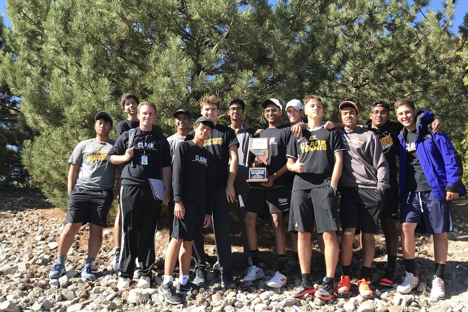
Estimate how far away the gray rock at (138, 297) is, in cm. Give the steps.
Edges: (127, 297), (149, 297)
Physical span ≈ 21.9 cm
Span in pixels = 149 - 127 = 22 px
Focal length ≈ 350 px
Depth = focal length · physical span / span in pixels = 350 · 21.9 / 22 = 348.4 cm
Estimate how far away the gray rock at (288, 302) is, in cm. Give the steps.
Edges: (278, 304), (296, 300)
Physical span ≈ 16.9 cm
Span in pixels = √((296 - 278)² + (304 - 300)²) = 18 px
Depth = focal length · physical span / span in pixels = 350 · 16.9 / 18 = 328.6 cm
